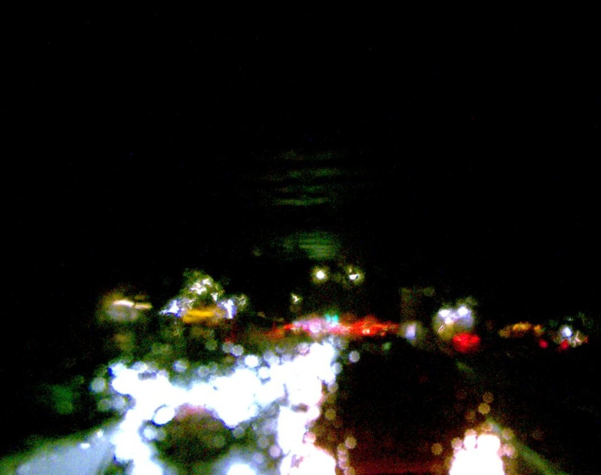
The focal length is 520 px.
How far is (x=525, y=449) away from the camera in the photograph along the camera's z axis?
6.04 meters

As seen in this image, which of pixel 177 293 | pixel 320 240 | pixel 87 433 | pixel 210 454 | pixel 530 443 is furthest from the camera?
pixel 177 293

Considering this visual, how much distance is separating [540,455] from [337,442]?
3.36 meters

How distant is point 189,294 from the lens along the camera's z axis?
69.9m

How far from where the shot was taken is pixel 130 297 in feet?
84.1

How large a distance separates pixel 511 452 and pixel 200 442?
4743 mm

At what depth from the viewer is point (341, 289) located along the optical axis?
7998 centimetres

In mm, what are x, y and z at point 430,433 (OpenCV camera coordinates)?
(1016, 1519, 3797)

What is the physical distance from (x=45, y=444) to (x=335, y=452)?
2.07m

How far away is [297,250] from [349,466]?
1767cm

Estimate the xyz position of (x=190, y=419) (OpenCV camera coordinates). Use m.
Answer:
(-1.70, 2.82, 8.18)

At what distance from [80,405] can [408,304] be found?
37862 millimetres

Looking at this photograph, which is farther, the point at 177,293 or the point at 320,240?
the point at 177,293

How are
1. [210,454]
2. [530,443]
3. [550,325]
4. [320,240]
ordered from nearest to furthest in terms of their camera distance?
[530,443] → [210,454] → [320,240] → [550,325]

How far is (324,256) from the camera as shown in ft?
71.7

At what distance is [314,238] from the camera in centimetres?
1808

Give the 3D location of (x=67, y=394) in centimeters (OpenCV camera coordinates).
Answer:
(-187, 128, 448)

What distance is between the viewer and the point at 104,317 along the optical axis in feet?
75.5

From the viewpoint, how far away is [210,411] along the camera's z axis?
326 inches

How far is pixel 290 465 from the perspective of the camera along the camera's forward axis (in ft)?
12.6

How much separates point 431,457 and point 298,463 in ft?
3.24

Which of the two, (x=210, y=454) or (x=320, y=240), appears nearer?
(x=210, y=454)
